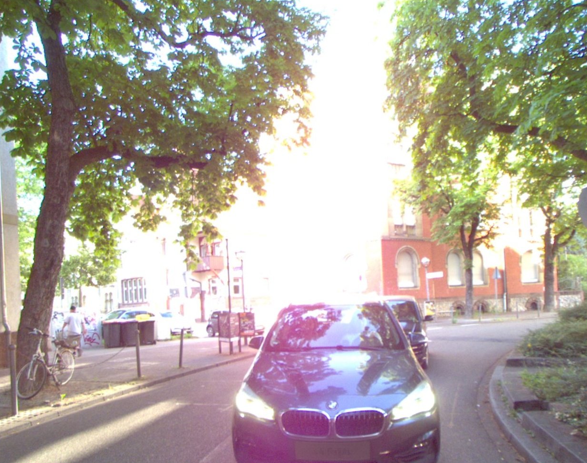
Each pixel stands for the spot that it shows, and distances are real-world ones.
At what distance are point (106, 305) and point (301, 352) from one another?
49.6m

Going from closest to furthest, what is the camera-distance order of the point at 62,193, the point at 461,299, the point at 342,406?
1. the point at 342,406
2. the point at 62,193
3. the point at 461,299

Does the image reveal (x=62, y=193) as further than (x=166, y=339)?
No

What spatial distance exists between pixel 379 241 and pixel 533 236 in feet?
43.7

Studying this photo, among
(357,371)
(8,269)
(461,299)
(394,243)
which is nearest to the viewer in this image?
(357,371)

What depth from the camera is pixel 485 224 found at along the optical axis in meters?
25.7

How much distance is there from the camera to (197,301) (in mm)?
42863

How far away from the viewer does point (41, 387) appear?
274 inches

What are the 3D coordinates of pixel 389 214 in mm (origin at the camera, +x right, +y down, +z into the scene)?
(6021, -982, 27386)

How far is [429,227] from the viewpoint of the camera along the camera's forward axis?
94.8ft

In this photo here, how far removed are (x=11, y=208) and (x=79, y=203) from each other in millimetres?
1921

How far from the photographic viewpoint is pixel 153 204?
12490 mm

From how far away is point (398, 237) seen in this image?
27542 mm

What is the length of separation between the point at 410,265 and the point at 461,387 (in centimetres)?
2111

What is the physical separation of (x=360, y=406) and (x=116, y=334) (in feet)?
51.2

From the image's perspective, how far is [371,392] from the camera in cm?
337

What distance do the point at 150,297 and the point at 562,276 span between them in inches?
1489

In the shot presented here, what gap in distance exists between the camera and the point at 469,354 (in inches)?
453

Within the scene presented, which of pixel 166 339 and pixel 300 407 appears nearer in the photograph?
pixel 300 407

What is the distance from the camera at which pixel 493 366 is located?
942 cm

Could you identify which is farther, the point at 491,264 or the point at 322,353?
the point at 491,264

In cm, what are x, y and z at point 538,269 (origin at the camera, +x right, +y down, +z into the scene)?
(1822, 286, 3172)

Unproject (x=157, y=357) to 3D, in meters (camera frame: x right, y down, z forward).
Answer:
(-4.33, 4.03, 13.46)
